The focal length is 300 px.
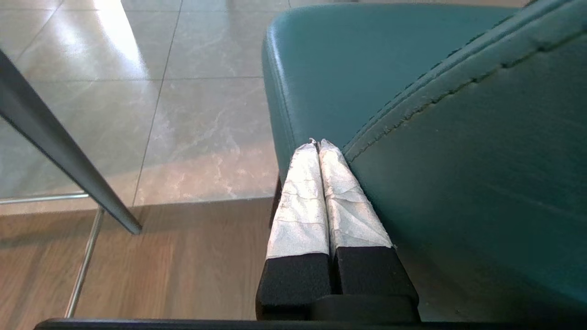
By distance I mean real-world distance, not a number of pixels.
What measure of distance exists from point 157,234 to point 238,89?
64.2 centimetres

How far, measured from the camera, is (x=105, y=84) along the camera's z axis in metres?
1.131

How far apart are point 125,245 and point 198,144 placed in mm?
381

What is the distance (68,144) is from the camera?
0.514m

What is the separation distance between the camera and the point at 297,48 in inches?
11.83

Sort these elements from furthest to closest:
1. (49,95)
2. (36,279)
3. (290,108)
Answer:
1. (49,95)
2. (36,279)
3. (290,108)

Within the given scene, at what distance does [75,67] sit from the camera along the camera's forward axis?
117.5 centimetres

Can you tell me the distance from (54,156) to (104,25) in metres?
1.195

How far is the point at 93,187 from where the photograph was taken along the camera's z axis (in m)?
0.595

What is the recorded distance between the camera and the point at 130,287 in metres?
0.701

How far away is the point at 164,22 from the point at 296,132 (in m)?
1.497

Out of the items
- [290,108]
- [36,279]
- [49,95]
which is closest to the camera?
[290,108]

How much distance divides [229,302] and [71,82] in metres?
1.050

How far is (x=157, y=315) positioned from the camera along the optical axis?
2.169 ft

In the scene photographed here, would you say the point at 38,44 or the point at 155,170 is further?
the point at 38,44

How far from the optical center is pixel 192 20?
4.738 feet

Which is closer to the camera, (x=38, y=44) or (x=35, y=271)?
(x=35, y=271)

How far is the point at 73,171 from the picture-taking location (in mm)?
535

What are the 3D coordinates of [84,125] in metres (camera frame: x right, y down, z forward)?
(-0.721, -0.148, 1.002)

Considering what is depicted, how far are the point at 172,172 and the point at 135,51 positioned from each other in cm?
69.8

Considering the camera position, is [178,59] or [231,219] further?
[178,59]

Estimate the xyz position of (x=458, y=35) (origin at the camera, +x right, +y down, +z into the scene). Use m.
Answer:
(0.189, -0.153, 0.339)

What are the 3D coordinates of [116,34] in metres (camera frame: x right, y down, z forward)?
(-0.813, -0.613, 1.332)
